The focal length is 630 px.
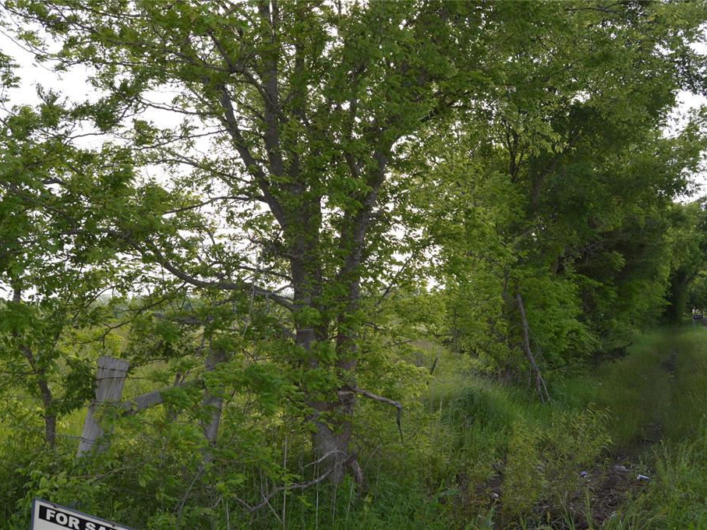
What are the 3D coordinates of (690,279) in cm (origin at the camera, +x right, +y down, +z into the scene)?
(2524, 108, 4797)

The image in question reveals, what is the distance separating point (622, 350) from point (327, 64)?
62.2 ft

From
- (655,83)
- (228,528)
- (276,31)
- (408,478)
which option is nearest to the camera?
(228,528)

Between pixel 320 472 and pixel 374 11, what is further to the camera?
pixel 320 472

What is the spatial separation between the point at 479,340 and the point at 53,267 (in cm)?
1019

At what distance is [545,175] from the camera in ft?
49.2

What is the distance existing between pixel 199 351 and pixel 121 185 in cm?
185

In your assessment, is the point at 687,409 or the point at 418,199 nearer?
the point at 418,199

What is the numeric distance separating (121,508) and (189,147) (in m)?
3.85

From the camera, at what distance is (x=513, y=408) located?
1245 cm

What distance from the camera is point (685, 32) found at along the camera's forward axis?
11390 mm

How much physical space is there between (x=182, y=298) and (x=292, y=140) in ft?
6.59

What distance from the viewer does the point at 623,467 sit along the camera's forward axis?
33.7ft

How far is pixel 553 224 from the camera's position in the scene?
15236mm

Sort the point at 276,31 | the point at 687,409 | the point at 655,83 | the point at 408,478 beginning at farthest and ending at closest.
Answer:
the point at 687,409
the point at 655,83
the point at 408,478
the point at 276,31

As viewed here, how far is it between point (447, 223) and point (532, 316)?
7.53m

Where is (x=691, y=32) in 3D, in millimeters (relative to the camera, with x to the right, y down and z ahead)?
(6032, -4161, 11439)

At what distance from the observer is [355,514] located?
647 cm

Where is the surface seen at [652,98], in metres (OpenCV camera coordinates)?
(5.82, -3.25, 12.47)

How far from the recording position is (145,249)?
5.66m

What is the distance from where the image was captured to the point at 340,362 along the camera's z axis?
7.35 metres

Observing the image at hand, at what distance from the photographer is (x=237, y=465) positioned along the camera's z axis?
250 inches

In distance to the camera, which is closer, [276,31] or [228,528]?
[228,528]
